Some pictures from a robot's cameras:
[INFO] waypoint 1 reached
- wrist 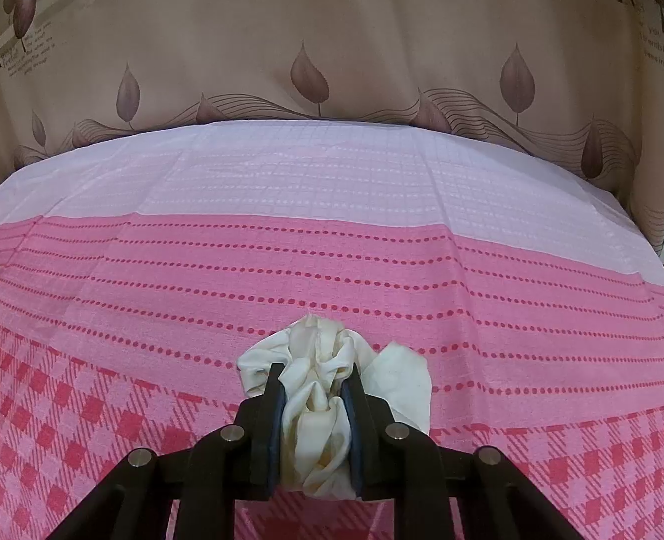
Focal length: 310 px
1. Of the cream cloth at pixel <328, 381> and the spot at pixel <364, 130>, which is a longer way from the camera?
the spot at pixel <364, 130>
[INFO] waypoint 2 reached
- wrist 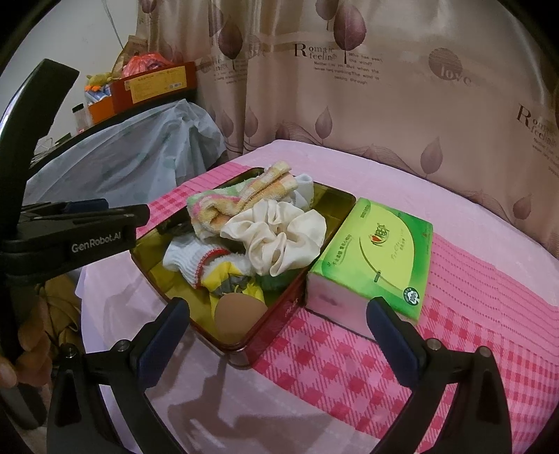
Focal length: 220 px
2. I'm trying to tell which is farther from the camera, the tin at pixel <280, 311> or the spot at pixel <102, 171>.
the spot at pixel <102, 171>
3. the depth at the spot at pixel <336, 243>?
18.0 centimeters
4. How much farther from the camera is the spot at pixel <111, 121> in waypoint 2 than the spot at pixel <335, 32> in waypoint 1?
23.4 centimeters
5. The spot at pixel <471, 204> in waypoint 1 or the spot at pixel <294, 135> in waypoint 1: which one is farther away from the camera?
the spot at pixel <294, 135> in waypoint 1
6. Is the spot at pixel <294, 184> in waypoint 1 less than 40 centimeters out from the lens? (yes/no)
yes
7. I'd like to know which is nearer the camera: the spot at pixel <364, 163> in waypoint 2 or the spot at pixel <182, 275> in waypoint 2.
the spot at pixel <182, 275> in waypoint 2
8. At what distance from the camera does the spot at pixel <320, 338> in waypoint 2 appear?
17.6 centimeters
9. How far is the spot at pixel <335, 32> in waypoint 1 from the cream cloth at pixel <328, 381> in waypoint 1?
33.4 centimeters
